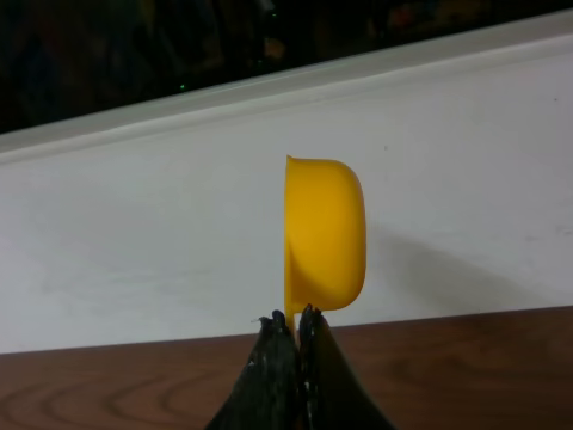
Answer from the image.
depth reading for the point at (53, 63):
112.7 centimeters
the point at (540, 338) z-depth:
51.2 centimeters
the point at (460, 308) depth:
56.3 centimeters
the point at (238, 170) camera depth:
46.4 centimeters
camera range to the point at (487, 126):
41.1 centimeters
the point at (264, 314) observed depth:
59.9 centimeters
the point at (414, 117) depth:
41.3 centimeters
